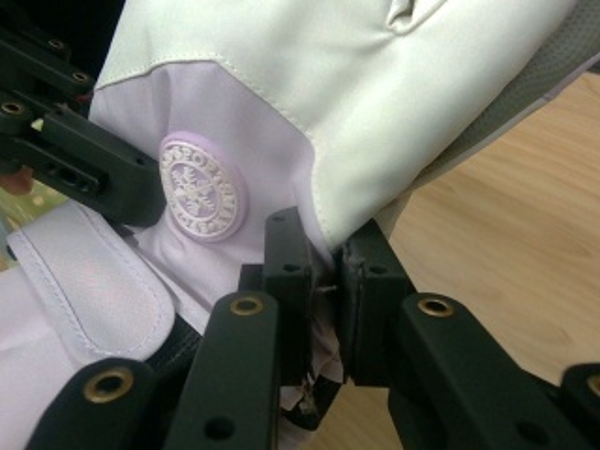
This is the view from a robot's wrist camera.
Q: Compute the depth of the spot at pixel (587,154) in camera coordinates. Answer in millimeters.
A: About 327 millimeters from the camera.
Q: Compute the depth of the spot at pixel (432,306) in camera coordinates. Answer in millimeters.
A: About 73 millimeters from the camera.
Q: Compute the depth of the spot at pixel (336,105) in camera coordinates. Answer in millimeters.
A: About 89 millimeters from the camera.
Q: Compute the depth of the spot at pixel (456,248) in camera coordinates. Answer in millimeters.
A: About 295 millimeters from the camera.
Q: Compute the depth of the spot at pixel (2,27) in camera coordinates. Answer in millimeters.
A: About 144 millimeters from the camera.
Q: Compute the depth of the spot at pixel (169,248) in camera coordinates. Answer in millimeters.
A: About 127 millimeters from the camera.
